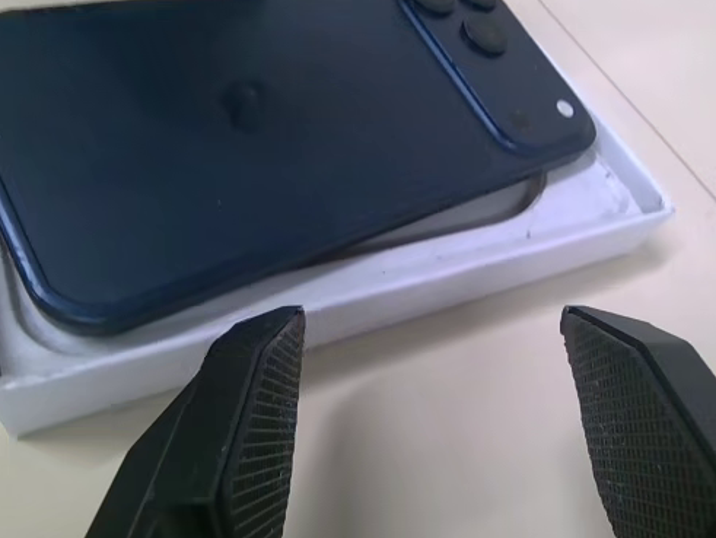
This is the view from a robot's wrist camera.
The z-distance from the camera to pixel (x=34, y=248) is 0.11m.
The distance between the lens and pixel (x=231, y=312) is 0.12m.
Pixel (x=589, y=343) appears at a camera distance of 0.09m.
